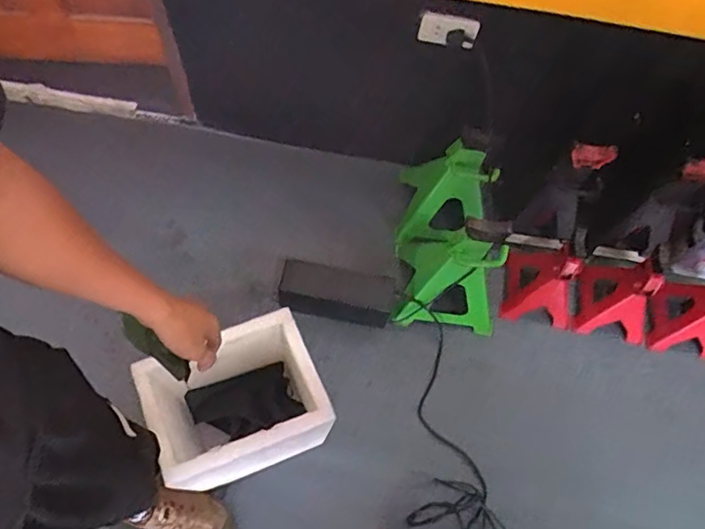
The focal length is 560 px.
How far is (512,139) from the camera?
4.801ft

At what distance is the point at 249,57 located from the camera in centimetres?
131.1

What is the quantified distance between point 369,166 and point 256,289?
0.512 m

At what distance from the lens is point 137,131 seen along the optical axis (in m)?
1.678

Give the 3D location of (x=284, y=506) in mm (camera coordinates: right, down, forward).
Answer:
(-167, 598, 1371)

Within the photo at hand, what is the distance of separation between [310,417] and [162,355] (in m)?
0.306

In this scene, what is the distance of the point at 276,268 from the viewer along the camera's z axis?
1.542m

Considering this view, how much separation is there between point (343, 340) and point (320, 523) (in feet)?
1.449

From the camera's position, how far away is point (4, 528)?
1.403ft

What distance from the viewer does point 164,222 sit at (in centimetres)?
156.7

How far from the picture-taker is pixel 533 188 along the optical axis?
1626 mm

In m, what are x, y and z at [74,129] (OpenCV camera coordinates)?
(-0.822, -0.398, 1.620)

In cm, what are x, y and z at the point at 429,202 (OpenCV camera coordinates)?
(21.1, -16.9, 154.0)

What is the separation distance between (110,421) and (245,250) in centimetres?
92.3

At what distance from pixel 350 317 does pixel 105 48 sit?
102.0 centimetres

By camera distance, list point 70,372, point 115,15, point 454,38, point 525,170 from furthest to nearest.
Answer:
point 525,170
point 115,15
point 454,38
point 70,372

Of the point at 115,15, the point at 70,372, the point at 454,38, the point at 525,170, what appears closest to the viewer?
the point at 70,372

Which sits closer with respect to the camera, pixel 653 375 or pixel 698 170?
pixel 698 170

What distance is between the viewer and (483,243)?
4.061 feet

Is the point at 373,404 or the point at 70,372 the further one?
the point at 373,404

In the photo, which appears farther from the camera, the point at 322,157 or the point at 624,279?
the point at 322,157

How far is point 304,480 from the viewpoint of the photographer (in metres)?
1.394

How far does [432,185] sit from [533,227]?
346mm
